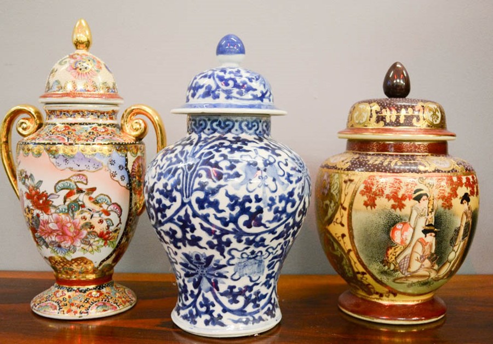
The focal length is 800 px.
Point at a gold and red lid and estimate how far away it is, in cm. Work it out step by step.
Pixel: (396, 114)
Edge pixels: (349, 113), (445, 115)
Apparent size = sqrt((445 - 349)^2 + (115 - 113)^2) = 96 px
Physical size ≈ 9.6 cm
Depth = focal length * physical size / apparent size = 800 * 9.6 / 96 = 80.0 cm
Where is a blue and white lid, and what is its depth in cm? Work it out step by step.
Pixel: (229, 86)
Edge pixels: (188, 88), (270, 86)
Apparent size = sqrt((270 - 188)^2 + (88 - 86)^2) = 82 px
Physical size ≈ 8.0 cm
Depth = focal length * physical size / apparent size = 800 * 8.0 / 82 = 78.0 cm
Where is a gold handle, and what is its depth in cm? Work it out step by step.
Pixel: (142, 129)
Edge pixels: (141, 104), (143, 211)
Apparent size = sqrt((143 - 141)^2 + (211 - 104)^2) = 107 px
Physical size ≈ 11.5 cm
Depth = focal length * physical size / apparent size = 800 * 11.5 / 107 = 86.0 cm
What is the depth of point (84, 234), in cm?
81.2
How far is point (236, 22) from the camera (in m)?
0.971
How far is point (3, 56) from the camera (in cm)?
98.2
